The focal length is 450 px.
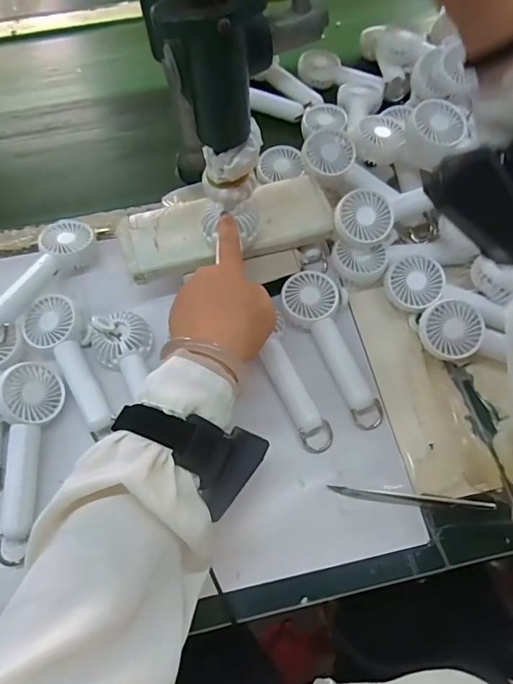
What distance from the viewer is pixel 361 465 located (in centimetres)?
41.0

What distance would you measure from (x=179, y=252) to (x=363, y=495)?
0.289m

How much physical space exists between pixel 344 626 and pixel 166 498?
365 millimetres

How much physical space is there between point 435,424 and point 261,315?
196 mm

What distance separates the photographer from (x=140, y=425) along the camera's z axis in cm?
30.7

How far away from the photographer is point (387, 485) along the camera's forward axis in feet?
1.319

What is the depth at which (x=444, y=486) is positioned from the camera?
0.400 metres

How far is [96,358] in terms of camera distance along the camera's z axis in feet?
1.492

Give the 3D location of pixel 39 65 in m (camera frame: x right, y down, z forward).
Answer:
(-0.374, -0.477, 0.783)

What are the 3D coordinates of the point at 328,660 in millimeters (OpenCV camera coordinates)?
(80, 354, 505)

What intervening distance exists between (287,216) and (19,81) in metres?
0.629

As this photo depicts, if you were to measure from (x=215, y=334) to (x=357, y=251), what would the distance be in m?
0.210

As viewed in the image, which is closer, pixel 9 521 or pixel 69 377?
pixel 9 521

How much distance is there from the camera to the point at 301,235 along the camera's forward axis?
466 mm

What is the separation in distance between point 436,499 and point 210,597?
0.678ft

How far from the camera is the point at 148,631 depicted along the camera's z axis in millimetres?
264

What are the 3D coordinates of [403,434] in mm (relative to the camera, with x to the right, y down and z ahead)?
(136, 86, 421)

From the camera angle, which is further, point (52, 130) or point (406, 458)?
point (52, 130)

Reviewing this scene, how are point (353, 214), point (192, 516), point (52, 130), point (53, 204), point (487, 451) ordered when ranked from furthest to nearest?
point (53, 204) > point (52, 130) > point (353, 214) > point (487, 451) > point (192, 516)

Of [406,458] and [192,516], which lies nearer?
[192,516]

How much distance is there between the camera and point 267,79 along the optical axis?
64.1cm

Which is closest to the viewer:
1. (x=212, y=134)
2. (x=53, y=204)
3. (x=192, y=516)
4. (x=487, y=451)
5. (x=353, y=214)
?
(x=192, y=516)

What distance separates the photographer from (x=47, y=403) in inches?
16.66
